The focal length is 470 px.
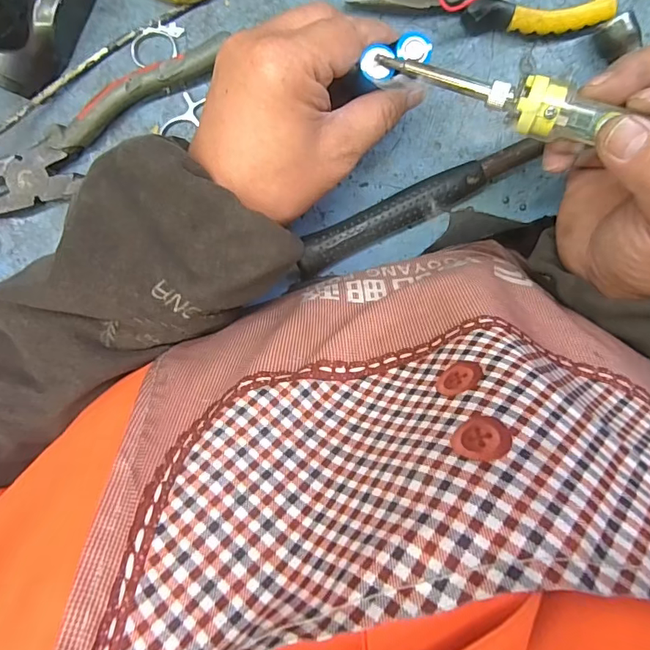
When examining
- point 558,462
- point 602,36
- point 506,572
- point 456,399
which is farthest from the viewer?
point 602,36

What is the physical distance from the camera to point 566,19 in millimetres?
255

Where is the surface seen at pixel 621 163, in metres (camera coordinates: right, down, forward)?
(0.120, -0.066, 0.179)

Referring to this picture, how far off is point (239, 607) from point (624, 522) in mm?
104

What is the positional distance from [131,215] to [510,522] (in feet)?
0.63

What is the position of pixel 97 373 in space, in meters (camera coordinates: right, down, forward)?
(-0.110, 0.021, 0.234)

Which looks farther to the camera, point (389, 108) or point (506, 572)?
point (389, 108)

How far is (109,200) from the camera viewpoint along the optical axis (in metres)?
0.21

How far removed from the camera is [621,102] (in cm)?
19.0

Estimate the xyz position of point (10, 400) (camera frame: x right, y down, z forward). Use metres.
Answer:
(-0.149, 0.034, 0.231)

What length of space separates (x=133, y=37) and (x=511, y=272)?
265 mm

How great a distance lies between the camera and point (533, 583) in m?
0.11

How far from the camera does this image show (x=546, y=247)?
28.6 centimetres

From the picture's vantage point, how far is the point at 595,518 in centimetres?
12.3

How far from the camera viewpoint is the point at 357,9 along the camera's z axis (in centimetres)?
26.4

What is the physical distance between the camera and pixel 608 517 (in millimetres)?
125

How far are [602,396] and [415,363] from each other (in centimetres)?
7.5

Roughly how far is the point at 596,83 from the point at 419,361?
5.70 inches

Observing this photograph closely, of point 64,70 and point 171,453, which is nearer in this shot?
point 171,453

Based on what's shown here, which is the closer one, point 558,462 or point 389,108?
point 558,462

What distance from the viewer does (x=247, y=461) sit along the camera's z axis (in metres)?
0.17

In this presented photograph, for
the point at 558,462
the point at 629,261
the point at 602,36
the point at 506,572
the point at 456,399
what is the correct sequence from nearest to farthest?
the point at 506,572, the point at 558,462, the point at 456,399, the point at 629,261, the point at 602,36

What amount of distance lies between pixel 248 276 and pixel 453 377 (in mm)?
108
